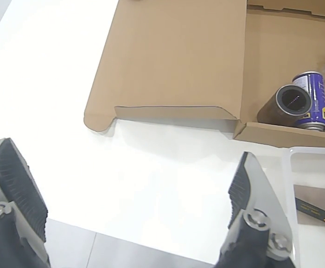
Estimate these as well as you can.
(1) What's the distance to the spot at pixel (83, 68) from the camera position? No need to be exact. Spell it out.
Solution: eighteen inches
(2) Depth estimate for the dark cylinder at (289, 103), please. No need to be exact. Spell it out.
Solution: fourteen inches
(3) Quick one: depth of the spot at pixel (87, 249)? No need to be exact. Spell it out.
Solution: thirty-eight inches
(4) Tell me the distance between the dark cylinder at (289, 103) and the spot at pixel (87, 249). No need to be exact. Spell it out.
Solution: forty inches
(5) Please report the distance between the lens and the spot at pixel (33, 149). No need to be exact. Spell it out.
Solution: fifteen inches
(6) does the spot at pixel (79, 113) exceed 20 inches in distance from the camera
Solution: no
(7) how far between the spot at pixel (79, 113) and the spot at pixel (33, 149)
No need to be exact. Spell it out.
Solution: four inches
